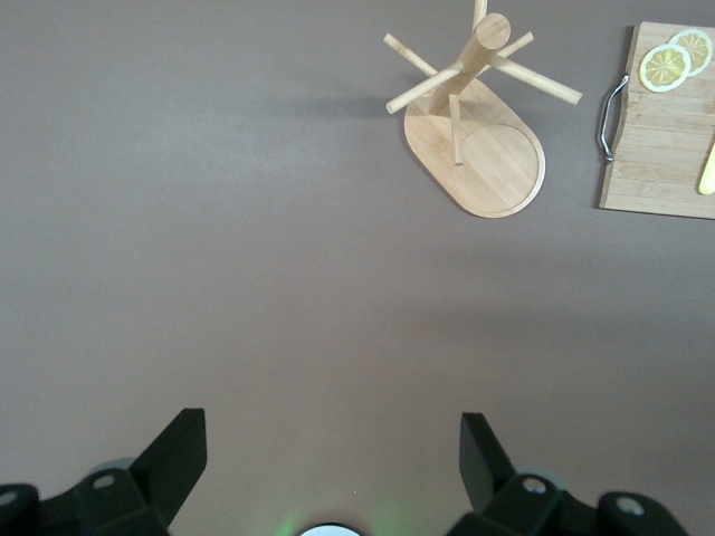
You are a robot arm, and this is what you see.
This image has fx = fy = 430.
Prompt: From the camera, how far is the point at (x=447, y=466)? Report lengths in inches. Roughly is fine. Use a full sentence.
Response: The camera sees the point at (x=447, y=466) at a depth of 27 inches.

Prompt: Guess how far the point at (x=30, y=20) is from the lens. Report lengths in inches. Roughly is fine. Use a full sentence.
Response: Judging by eye, the point at (x=30, y=20) is 23 inches from the camera.

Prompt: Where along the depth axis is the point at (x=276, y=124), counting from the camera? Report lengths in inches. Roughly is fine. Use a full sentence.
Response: The point at (x=276, y=124) is at a depth of 24 inches.

